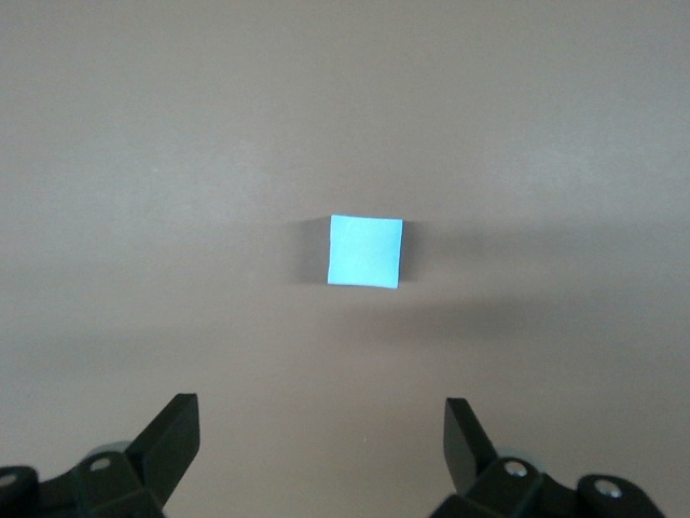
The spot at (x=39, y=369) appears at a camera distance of 430 millimetres.
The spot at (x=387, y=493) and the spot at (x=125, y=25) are 542 millimetres apart.
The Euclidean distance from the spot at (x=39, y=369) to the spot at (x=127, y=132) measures 262 millimetres.
